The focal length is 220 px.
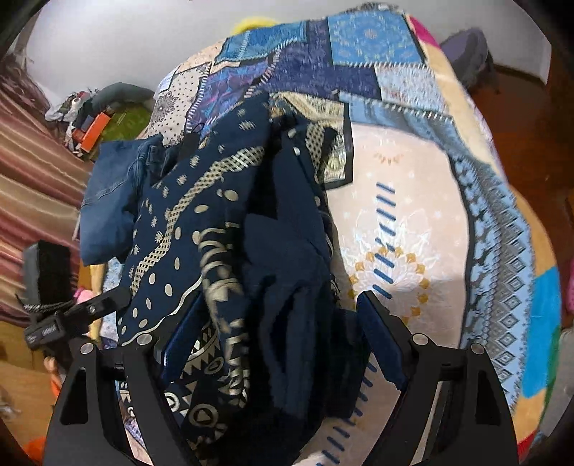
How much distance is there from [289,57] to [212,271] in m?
0.467

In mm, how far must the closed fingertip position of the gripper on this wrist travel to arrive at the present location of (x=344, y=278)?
43

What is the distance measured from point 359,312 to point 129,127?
1.727 meters

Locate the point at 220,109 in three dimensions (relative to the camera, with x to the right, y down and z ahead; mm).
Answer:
(-98, -209, 309)

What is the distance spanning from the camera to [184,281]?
114 mm

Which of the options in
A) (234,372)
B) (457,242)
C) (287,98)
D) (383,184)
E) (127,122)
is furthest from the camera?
(127,122)

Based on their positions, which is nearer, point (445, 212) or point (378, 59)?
point (445, 212)

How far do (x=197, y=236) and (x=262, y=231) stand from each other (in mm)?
36

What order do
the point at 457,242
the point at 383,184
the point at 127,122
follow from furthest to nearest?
the point at 127,122
the point at 383,184
the point at 457,242

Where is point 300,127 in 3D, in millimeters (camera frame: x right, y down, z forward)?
(17, -90, 164)

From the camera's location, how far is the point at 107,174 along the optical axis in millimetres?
346

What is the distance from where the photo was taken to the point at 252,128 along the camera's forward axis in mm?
150

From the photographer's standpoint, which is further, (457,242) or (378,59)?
(378,59)

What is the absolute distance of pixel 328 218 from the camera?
0.153 meters

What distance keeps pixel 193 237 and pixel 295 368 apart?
87 mm

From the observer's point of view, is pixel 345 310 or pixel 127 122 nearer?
pixel 345 310

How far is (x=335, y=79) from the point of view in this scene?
0.296 m

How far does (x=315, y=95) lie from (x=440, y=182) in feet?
0.686

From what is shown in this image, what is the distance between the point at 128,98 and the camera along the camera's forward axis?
3.387 feet

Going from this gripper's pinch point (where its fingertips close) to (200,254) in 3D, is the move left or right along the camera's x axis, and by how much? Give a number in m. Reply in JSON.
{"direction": "left", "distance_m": 0.041}

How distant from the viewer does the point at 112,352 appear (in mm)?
55

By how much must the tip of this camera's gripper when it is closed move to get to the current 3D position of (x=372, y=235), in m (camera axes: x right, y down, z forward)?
(0.060, -0.038, 0.008)

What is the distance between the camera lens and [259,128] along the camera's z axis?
0.151 m

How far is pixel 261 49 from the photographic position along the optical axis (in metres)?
0.394

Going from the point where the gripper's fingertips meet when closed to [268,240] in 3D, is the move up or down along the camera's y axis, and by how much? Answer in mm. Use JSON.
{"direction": "up", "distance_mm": 35}

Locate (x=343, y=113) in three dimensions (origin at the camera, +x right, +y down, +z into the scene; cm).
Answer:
(8.1, -15.9, 24.4)

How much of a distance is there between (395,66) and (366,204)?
371mm
